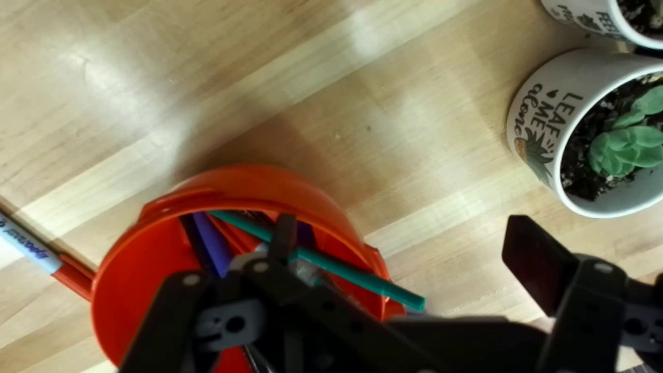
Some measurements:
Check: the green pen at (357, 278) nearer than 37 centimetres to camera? Yes
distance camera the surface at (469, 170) 24.7 centimetres
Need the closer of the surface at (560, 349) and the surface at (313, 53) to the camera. The surface at (560, 349)
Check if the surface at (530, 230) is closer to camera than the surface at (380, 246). Yes
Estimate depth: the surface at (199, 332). 8.7 centimetres
